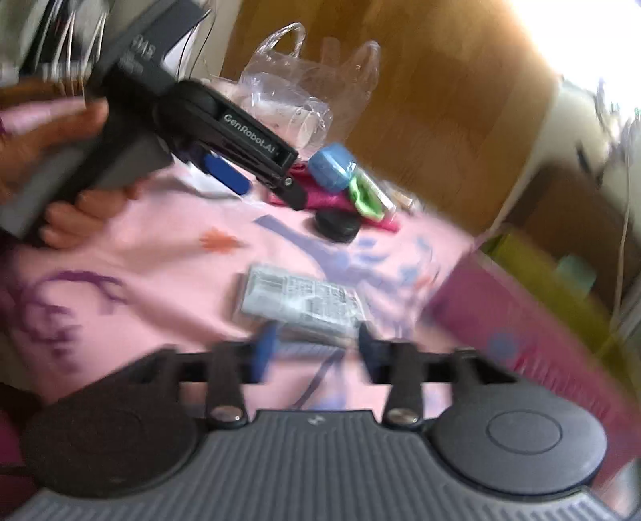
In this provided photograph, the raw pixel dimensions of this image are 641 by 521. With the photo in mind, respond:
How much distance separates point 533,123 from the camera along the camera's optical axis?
0.390 m

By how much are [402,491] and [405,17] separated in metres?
0.641

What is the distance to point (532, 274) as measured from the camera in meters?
0.398

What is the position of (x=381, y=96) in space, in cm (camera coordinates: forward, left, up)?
(50.4, -12.5, 29.9)

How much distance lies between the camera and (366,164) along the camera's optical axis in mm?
570

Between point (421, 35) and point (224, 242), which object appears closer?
point (224, 242)

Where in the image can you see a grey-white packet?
(301, 301)

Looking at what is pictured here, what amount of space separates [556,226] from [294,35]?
0.658m

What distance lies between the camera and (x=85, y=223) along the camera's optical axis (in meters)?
0.135

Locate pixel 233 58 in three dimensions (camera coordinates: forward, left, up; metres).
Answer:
(0.596, 0.206, 0.479)

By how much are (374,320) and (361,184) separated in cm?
18.0

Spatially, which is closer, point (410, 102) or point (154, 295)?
point (154, 295)

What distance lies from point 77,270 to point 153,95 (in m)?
0.109

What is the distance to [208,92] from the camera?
5.06 inches

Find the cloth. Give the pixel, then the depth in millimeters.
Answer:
(320, 196), 304 millimeters

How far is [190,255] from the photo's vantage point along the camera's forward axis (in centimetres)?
18.0

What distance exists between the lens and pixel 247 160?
6.56 inches

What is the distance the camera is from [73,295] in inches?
4.69
